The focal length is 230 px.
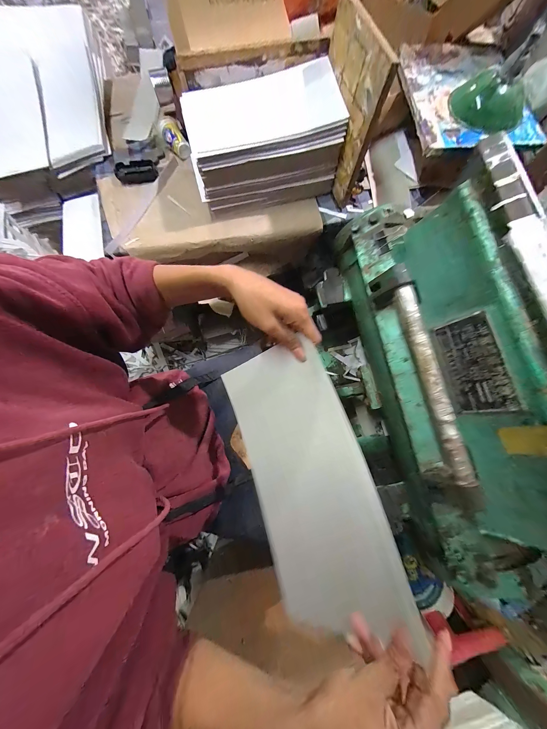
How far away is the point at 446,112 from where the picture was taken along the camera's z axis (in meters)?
0.612

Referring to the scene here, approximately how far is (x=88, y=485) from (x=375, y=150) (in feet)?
3.480

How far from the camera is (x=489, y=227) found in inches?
15.60

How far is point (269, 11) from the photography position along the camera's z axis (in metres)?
0.629

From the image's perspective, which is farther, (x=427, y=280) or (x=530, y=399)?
(x=427, y=280)

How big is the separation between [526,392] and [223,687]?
0.569 meters

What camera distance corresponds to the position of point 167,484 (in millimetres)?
370

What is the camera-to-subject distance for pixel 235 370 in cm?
39.1

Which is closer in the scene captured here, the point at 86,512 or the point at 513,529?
the point at 86,512

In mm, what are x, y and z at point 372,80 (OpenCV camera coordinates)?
(190, -547, 452)

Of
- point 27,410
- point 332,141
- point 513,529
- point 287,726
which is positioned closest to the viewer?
point 27,410

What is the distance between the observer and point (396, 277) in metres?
0.423

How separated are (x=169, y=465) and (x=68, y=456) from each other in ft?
0.658

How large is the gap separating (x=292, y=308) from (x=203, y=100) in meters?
0.681

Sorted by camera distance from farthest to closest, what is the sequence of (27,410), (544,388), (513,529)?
(513,529) > (544,388) > (27,410)

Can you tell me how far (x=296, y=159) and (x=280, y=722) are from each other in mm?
931

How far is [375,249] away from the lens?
0.516 meters

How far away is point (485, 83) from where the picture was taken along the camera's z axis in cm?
57.1

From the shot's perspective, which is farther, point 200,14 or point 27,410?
point 200,14

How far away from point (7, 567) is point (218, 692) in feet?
0.918

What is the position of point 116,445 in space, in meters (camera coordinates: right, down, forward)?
(-0.177, 0.092, 0.266)

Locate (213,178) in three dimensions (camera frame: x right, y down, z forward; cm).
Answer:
(-15.0, -46.2, 58.4)

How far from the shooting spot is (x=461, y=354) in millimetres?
453
